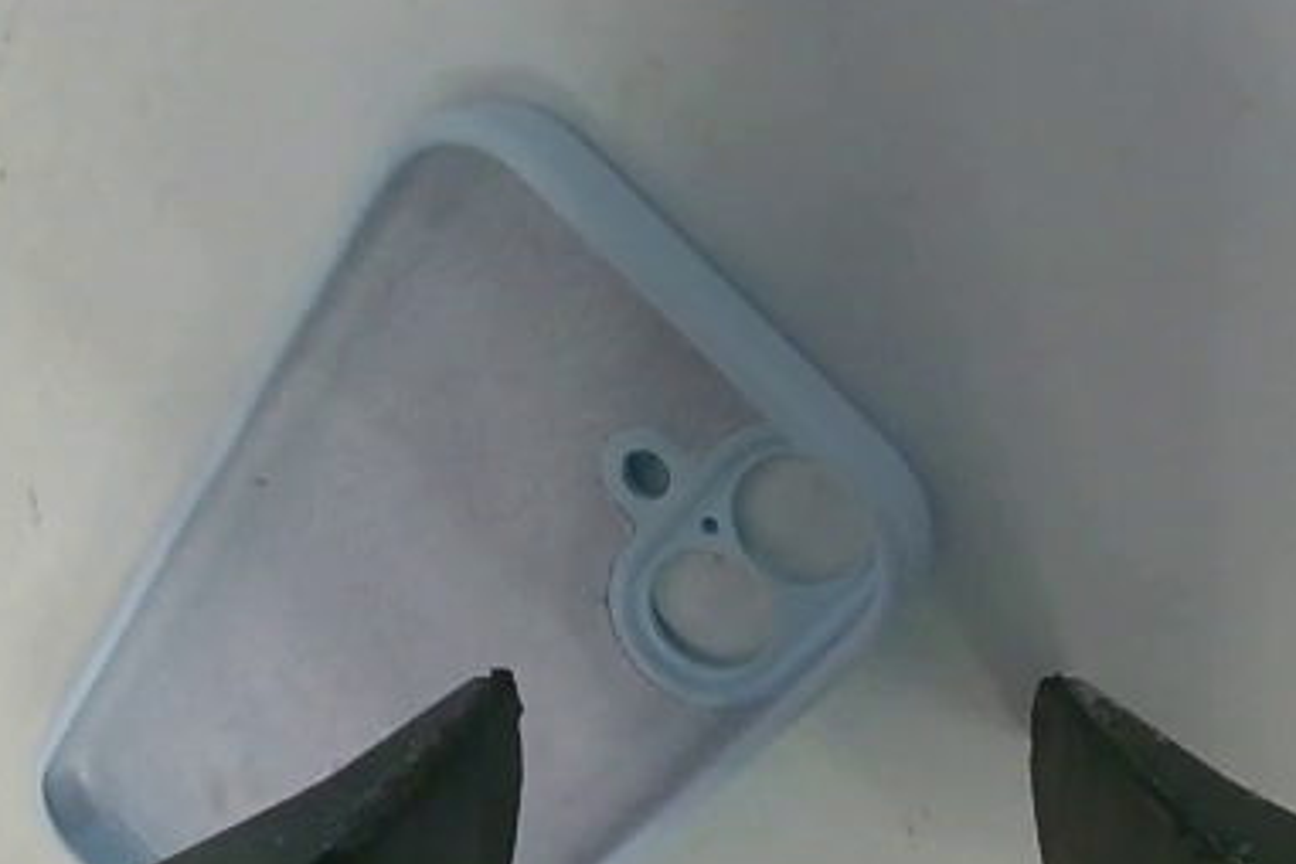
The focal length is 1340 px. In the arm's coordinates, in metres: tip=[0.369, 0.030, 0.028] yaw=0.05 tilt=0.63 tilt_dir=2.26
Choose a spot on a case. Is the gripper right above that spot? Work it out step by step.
Case: at (416, 573)
Where the gripper would land: (808, 677)
Offset right in the image ≈ -0.055 m
Offset up in the image ≈ 0.005 m
Image right, in the arm's axes = (cos(yaw), sin(yaw)) = (cos(0.05), sin(0.05)) = (0.999, 0.050)
Image up, in the arm's axes = (-sin(yaw), cos(yaw)) = (-0.050, 0.999)
Move = offset right · image right + offset up · image up = -0.055 · (0.999, 0.050) + 0.005 · (-0.050, 0.999) = (-0.055, 0.002) m
Target = tip + move = (0.369, 0.030) + (-0.055, 0.002) = (0.314, 0.032) m
Length of the move = √((-0.055)² + 0.002²) = 0.055 m
Lined up (within 0.02 m)? 0.055 ≥ 0.02, so no
